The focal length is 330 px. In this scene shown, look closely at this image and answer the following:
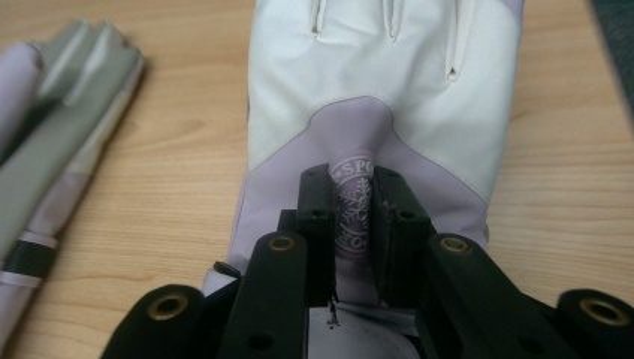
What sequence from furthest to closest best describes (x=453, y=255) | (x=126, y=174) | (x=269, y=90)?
(x=126, y=174) → (x=269, y=90) → (x=453, y=255)

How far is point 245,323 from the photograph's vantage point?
0.162 feet

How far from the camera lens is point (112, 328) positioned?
160mm

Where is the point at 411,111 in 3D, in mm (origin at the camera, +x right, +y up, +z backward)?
(31, 22, -104)

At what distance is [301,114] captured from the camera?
0.111 metres

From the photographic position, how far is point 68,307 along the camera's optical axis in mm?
170

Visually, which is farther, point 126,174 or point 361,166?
point 126,174

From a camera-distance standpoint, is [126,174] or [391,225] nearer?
[391,225]

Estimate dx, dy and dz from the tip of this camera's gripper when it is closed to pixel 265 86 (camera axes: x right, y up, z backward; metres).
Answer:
(-0.027, 0.041, -0.006)

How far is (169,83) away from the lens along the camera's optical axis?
0.229 m

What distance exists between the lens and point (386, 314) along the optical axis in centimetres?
8.4

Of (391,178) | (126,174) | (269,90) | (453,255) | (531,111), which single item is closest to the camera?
(453,255)

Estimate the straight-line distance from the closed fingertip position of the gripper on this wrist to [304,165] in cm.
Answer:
1.7

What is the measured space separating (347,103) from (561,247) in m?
0.112

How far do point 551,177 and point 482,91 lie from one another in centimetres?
7.4

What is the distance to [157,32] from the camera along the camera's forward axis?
0.260 m

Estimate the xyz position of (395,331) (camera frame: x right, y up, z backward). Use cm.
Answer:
(2.0, -3.9, -8.2)

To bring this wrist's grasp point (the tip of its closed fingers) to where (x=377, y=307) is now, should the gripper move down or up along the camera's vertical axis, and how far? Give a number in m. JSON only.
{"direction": "down", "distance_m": 0.027}

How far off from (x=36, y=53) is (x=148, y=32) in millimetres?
96

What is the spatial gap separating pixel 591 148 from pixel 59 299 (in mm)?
277

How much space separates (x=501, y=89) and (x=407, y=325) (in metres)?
0.080

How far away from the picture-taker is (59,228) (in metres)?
0.184

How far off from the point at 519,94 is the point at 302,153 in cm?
12.9

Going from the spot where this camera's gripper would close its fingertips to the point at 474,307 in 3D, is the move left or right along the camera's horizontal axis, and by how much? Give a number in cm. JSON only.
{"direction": "right", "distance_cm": 1.7}

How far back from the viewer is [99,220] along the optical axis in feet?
0.622

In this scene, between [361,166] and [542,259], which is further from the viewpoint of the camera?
[542,259]

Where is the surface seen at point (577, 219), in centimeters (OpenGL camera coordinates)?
(11.2, -1.7, -13.8)
